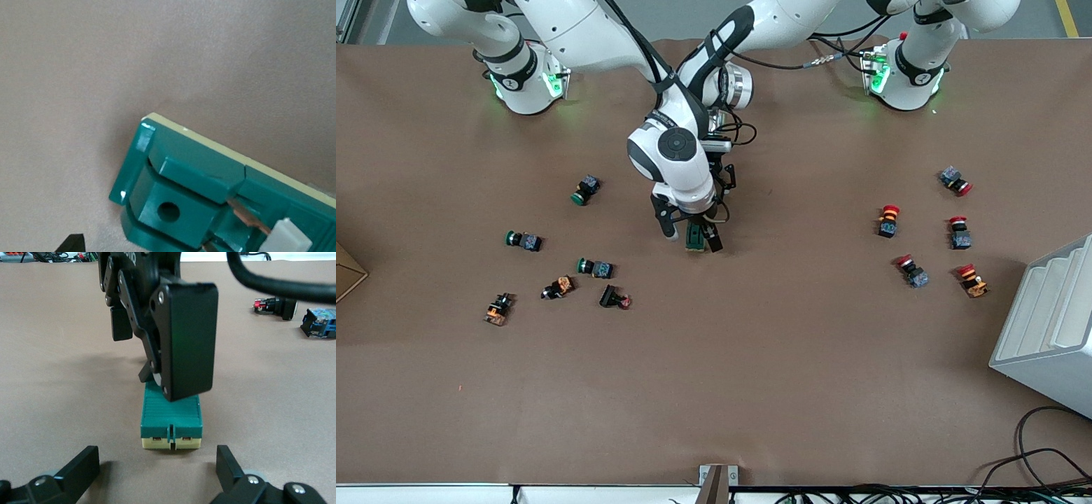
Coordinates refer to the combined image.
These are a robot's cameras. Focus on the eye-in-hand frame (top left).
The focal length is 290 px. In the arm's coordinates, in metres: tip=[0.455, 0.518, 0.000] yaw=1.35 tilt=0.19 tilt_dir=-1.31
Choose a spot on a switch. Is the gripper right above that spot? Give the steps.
Switch: pixel (197, 205)
Where the gripper would land: (172, 235)
Error right in the image ~ 0.021 m
Error up in the image ~ 0.042 m
Image right, in the arm's axes = (cos(yaw), sin(yaw)) = (cos(1.35), sin(1.35)) = (0.219, 0.976)
Image up, in the arm's axes = (-sin(yaw), cos(yaw)) = (-0.976, 0.219)
Move = error right * image right + error up * image up = 0.021 * (0.219, 0.976) + 0.042 * (-0.976, 0.219) = (-0.036, 0.030) m
New position = tip + move = (0.455, 0.518) + (-0.036, 0.030) = (0.419, 0.548) m
Distance to move = sqrt((-0.036)**2 + 0.030**2) = 0.047 m
Lined up (within 0.02 m)? 0.047 >= 0.02, so no
